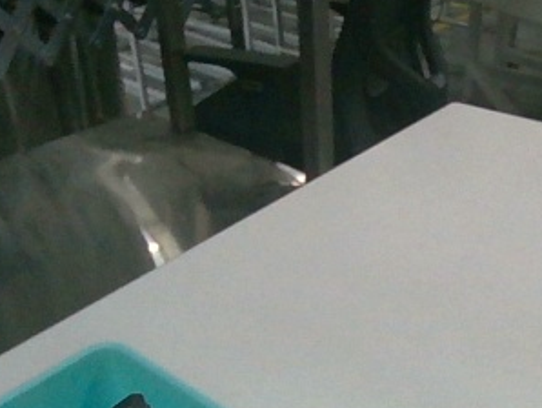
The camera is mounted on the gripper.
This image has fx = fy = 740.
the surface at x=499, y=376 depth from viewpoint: 463 mm.
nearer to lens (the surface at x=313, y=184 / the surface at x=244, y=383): The surface at x=244, y=383.
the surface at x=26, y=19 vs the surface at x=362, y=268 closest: The surface at x=362, y=268.
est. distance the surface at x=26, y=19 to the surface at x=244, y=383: 1230 mm.
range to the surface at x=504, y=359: 478 mm.
